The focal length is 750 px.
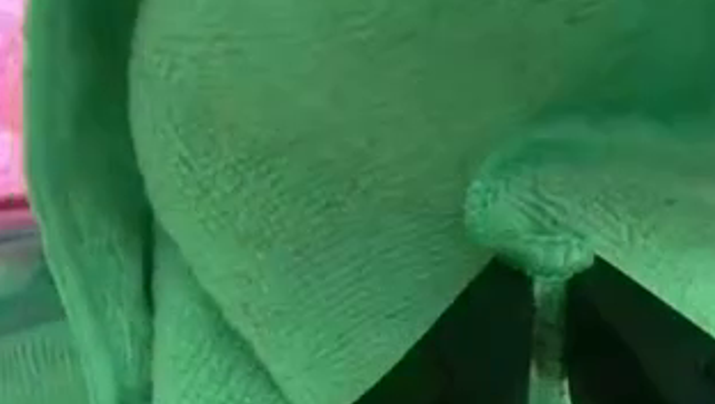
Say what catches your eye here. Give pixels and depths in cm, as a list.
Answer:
- green towel (532, 221): 9.3 cm

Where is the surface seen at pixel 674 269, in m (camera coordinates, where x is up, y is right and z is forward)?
(-0.009, 0.043, 0.096)

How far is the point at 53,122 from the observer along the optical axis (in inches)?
4.81

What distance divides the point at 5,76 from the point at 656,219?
151mm

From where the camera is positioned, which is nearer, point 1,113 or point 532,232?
point 532,232

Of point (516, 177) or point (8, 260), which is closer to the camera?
point (516, 177)

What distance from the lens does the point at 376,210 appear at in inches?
4.29

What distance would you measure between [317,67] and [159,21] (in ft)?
0.077

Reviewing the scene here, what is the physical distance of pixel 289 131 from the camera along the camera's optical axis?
0.106m

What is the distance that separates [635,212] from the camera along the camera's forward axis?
93 millimetres

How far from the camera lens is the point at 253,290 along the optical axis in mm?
120

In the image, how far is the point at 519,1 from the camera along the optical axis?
0.090 meters

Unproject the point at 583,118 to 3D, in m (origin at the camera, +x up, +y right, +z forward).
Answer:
(0.011, 0.030, 0.096)

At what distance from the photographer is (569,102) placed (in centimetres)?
9.5

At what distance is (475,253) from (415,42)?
0.032 meters

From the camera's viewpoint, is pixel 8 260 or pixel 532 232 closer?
pixel 532 232

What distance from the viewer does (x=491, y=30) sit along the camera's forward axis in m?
0.093

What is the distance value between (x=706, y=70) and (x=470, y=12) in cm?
3.2
